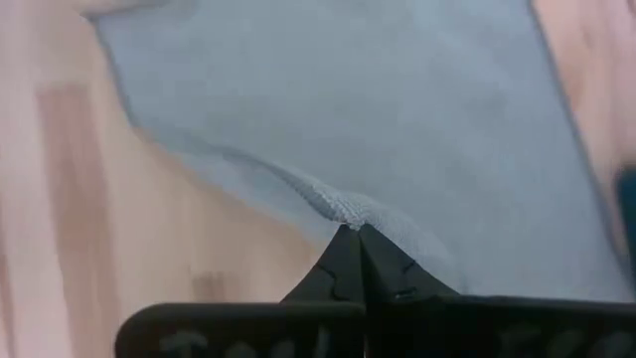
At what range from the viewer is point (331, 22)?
23.1 centimetres

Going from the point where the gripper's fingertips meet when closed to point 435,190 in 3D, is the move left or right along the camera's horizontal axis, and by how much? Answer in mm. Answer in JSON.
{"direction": "right", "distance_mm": 71}

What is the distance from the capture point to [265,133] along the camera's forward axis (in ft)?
0.747

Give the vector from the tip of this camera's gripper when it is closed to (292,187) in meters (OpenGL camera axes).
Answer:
(-0.029, 0.013, -0.116)

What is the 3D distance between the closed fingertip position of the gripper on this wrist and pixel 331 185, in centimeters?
11.8

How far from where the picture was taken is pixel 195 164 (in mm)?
227

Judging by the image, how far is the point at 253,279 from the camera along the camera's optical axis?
22.4 cm

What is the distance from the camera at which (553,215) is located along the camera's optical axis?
22.6cm

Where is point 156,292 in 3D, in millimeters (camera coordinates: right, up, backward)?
(-114, -79, -223)

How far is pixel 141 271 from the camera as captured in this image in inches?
8.82

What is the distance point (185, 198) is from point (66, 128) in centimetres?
10.0

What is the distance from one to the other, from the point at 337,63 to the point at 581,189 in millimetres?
195

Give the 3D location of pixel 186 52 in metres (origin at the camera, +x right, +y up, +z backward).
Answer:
(-0.096, 0.092, -0.230)

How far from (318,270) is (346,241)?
20mm

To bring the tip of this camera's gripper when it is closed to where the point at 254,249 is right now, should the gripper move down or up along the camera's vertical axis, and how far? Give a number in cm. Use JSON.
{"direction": "down", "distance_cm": 3.0}

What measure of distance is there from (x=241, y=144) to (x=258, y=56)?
6.5 cm

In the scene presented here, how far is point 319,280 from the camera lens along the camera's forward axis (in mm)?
67

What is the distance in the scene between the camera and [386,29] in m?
0.231

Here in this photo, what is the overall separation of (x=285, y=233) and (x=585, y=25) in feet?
0.859

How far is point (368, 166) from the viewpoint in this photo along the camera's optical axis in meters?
0.227

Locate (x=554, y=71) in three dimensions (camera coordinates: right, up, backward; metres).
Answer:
(0.168, 0.078, -0.230)

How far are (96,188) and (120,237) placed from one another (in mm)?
39
